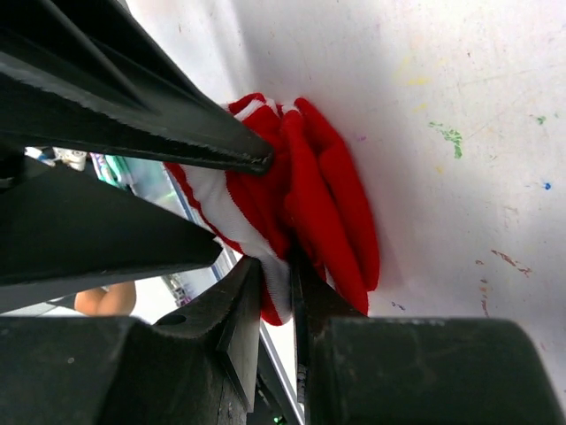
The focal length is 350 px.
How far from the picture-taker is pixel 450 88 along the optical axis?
74mm

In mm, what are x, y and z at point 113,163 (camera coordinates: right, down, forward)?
(-297, -79, 581)

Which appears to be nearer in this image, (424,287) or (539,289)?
(539,289)

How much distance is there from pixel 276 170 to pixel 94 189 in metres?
0.067

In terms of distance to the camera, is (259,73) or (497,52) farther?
(259,73)

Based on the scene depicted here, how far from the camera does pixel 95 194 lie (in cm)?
12.2

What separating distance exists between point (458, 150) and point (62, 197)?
0.393ft

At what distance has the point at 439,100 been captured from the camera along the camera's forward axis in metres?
0.077

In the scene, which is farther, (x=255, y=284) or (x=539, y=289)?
(x=255, y=284)

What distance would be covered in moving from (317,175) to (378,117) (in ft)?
0.082

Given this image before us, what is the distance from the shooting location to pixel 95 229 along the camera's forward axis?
11.0cm

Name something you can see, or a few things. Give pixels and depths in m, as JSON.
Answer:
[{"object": "striped sock", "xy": [327, 204], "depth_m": 0.108}]

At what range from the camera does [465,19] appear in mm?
65

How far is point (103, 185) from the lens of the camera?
127 mm

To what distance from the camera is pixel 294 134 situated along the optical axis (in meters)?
0.113

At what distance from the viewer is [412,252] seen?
106 mm

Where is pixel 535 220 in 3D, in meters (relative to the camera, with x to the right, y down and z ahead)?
(0.051, 0.002, 0.071)

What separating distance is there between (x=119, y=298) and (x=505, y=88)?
0.983 meters
